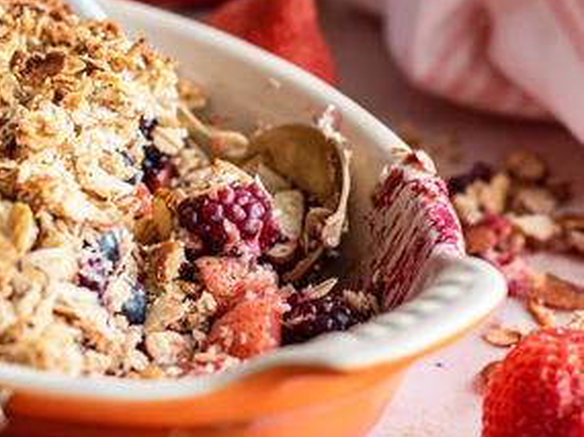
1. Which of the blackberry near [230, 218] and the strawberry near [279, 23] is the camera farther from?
The strawberry.
